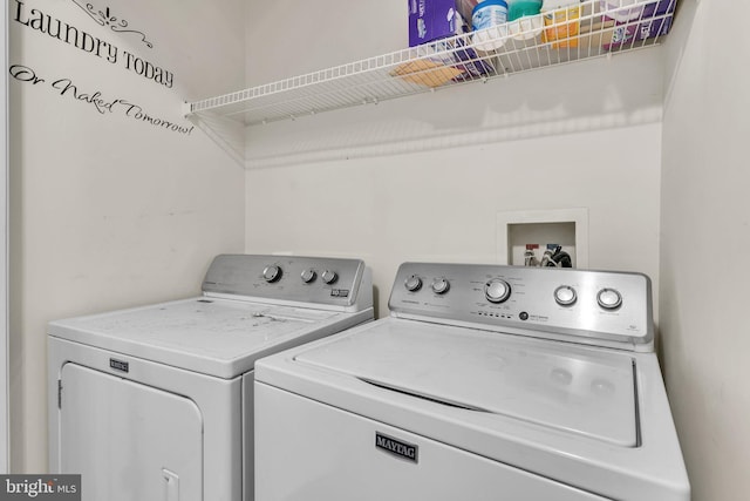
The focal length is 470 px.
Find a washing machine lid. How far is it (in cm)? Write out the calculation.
Position in the image: (493, 376)
Endpoints: (301, 352), (634, 401)
Span in the image = sqrt((634 - 301)^2 + (401 - 352)^2) = 337 px
Actual span ≈ 53.0 cm
Depth = focal length * actual span / span in the image = 470 * 53.0 / 337 = 73.9 cm
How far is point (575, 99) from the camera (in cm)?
108.8
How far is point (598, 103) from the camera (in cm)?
106.5
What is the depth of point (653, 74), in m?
1.007
